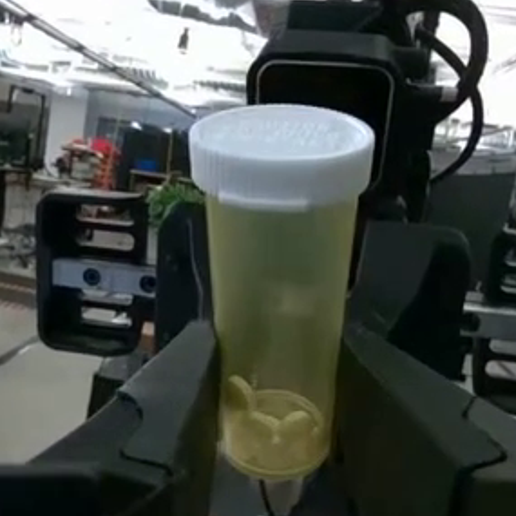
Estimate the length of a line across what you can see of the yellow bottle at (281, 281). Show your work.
Real size ~ 6.4 cm
Opposite edges: (281, 105), (281, 478)
Size in pixels = 478 - 105 = 373 px
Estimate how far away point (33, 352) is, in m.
3.52
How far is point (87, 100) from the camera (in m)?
5.56
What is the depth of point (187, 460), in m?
0.06
